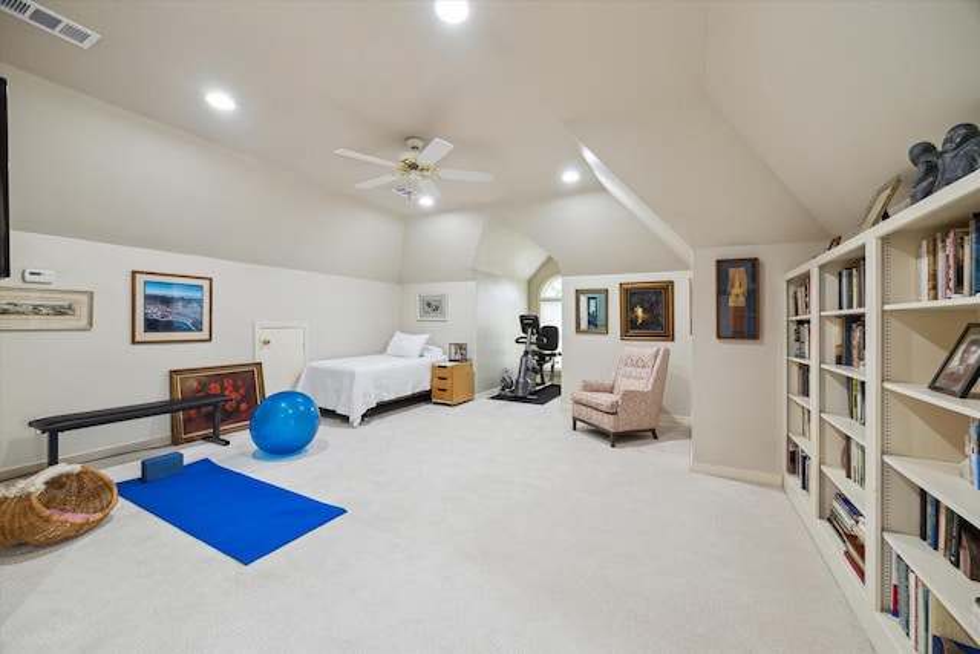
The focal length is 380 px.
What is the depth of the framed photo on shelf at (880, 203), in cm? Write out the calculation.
Edges: (894, 176), (866, 229)
Physical span ~ 29.9 cm
Apparent span = sqrt((894 - 866)**2 + (229 - 176)**2) = 60 px
Depth = focal length * physical span / apparent span = 380 * 29.9 / 60 = 189.4 cm
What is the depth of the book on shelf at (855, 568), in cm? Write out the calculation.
Edges: (844, 550), (864, 580)
Physical span ~ 17.3 cm
Apparent span = sqrt((864 - 844)**2 + (580 - 550)**2) = 36 px
Depth = focal length * physical span / apparent span = 380 * 17.3 / 36 = 182.6 cm
